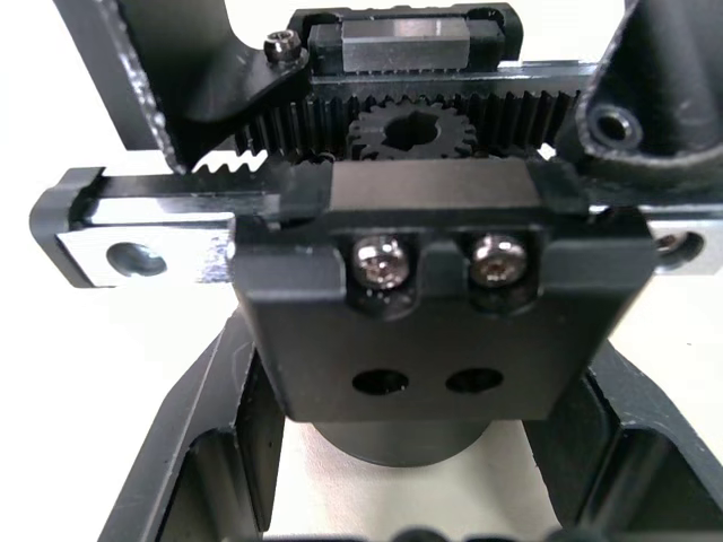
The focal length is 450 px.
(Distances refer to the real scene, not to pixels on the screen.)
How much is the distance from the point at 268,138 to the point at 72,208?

around 2.8 centimeters

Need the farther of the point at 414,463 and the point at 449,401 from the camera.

the point at 414,463

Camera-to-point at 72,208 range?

around 5.3 centimeters

